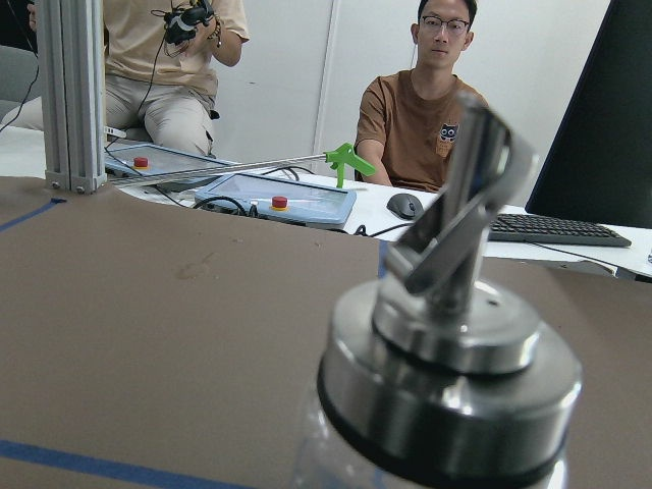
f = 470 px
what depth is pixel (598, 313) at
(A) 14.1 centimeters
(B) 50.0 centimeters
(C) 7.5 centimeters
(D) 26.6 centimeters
B
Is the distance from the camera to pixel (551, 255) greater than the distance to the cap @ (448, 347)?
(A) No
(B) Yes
B
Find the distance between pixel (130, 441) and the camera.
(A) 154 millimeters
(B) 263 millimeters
B
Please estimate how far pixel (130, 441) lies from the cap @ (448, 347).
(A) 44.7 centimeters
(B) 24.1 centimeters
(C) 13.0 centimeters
B
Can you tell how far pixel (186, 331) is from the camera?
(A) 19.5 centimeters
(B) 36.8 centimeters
B
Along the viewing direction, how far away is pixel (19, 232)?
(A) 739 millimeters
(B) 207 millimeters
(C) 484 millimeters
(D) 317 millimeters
C
